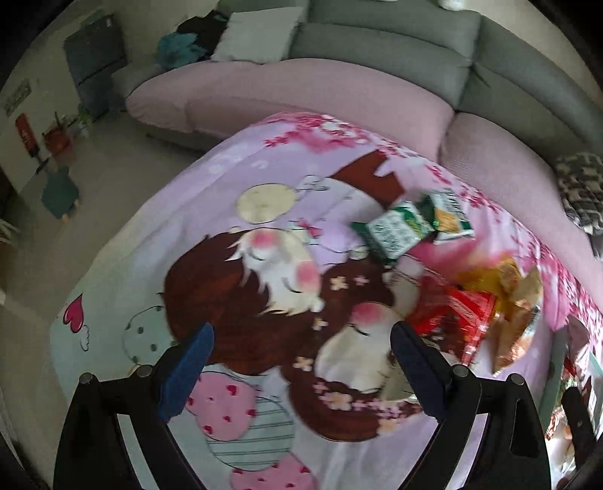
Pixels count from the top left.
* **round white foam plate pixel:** No round white foam plate in view
* **nearer of point column 399, row 398 and the cartoon-printed tablecloth located at column 211, row 234:** Point column 399, row 398
